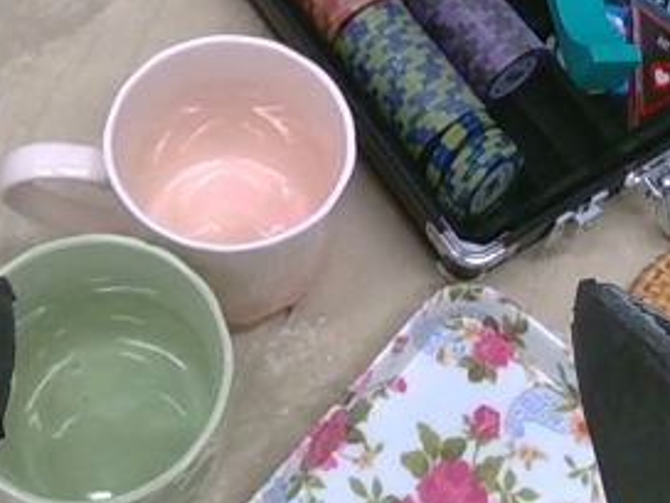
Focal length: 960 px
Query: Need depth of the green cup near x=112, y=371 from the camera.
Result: 0.377 m
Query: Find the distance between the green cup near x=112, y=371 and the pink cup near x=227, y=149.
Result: 0.102 m
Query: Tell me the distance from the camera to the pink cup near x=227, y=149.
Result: 0.407 m
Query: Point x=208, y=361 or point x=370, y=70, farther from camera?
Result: point x=370, y=70
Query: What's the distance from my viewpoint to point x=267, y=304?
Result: 0.376 m
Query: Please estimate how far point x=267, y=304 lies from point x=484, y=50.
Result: 0.147 m
